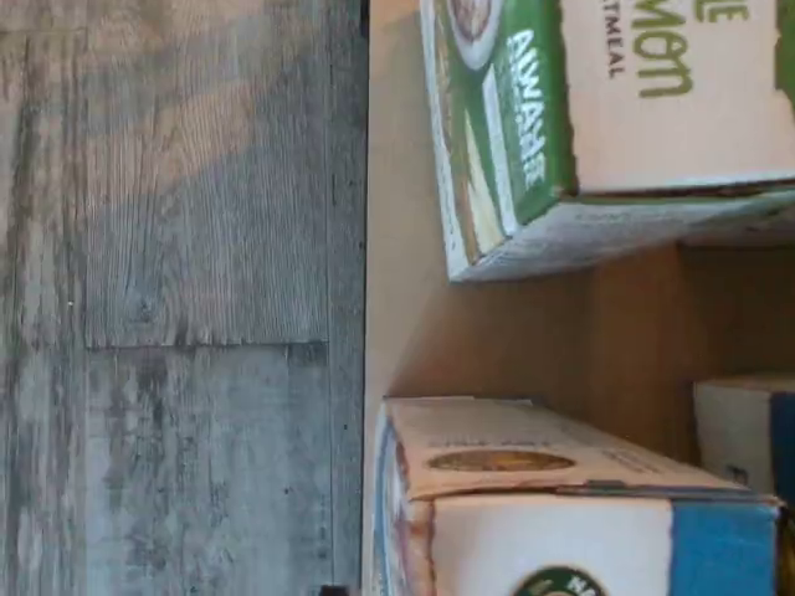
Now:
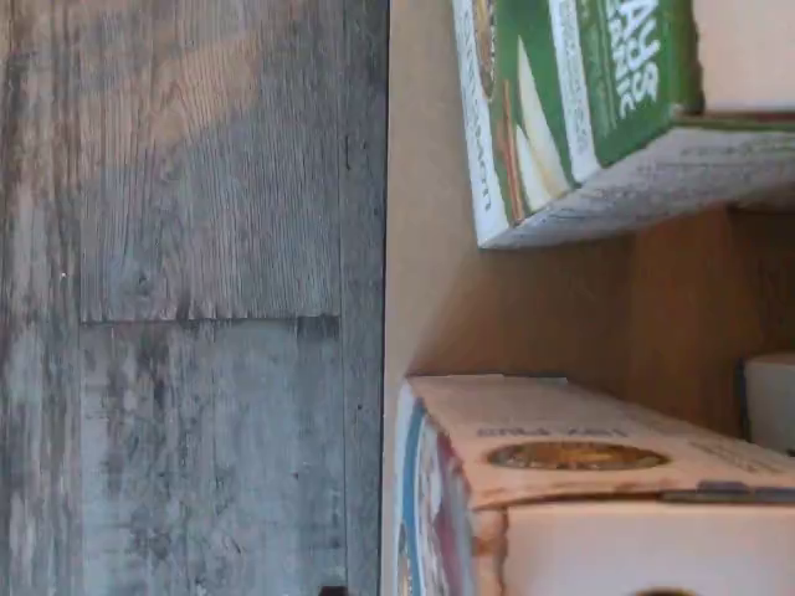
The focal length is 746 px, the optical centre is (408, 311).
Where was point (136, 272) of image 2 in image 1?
[137, 301]
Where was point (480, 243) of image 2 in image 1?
[450, 277]
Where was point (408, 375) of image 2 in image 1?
[386, 397]
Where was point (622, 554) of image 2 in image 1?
[520, 537]
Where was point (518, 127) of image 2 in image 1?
[469, 183]
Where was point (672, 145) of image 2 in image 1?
[565, 214]
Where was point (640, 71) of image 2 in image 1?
[534, 158]
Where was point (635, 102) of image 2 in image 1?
[533, 181]
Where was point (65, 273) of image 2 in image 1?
[71, 302]
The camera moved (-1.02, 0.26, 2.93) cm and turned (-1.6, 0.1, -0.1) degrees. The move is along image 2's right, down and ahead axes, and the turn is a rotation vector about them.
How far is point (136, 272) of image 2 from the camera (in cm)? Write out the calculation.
In image 1: (137, 301)
Lens distortion: small
Without the rotation = (137, 301) rotated by (1.6, -0.1, 0.1) degrees = (135, 280)
Parallax in y = 280 - 272 = 8 px, too small to triangulate
Estimated depth ~ 38.5 cm
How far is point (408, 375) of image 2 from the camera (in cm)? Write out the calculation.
In image 1: (386, 397)
Lens distortion: small
Without the rotation = (386, 397) rotated by (1.6, -0.1, 0.1) degrees = (385, 376)
Parallax in x = 385 - 408 = -23 px
Pixels from centre = 385 - 408 = -23 px
Depth = (focal length * move right - pixels from centre * move ahead) / parallax = (746 * (-1.02) - (-23) * 2.93) / (-23) = (-760.92 - (-67.39)) / (-23) = -693.53 / (-23) = 30.2 cm
